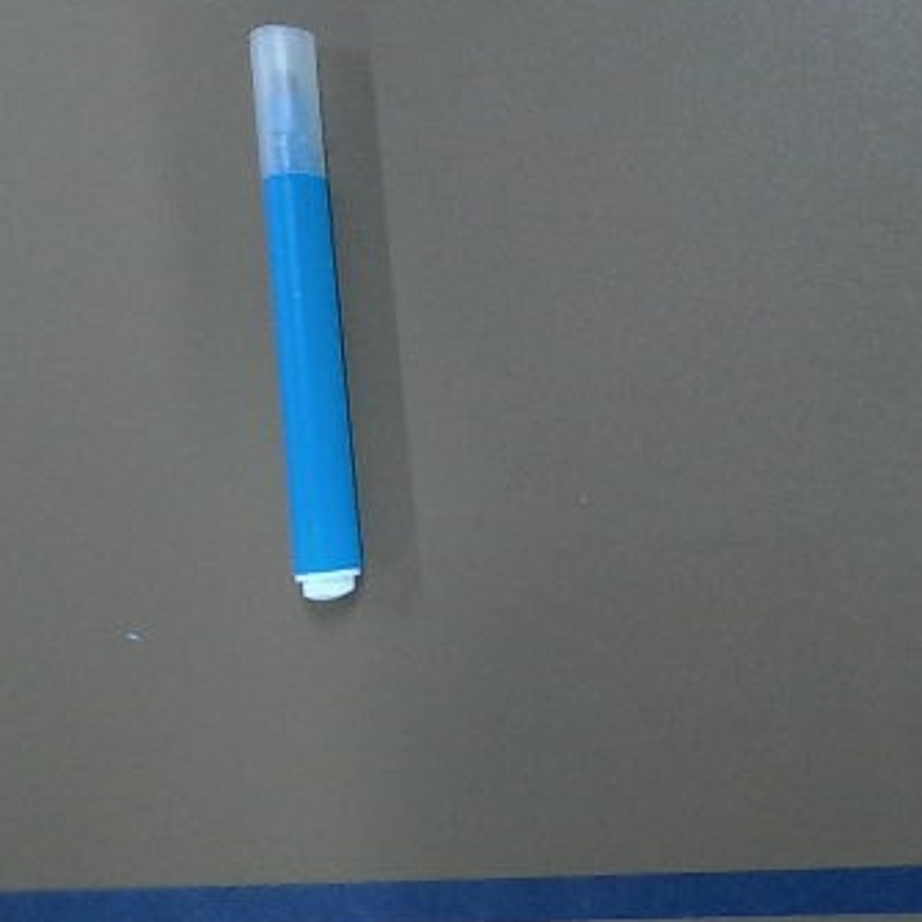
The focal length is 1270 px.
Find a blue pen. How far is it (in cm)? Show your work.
Location: (284, 70)
Edges: (279, 24), (330, 597)
Size in the image = √((330 - 279)² + (597 - 24)²) = 575 px
Real size ≈ 13.5 cm
Distance from the camera = focal length · real size / size in the image = 1270 · 13.5 / 575 = 29.8 cm
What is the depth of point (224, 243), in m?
0.311
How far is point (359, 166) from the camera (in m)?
0.306
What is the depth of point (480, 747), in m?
0.292
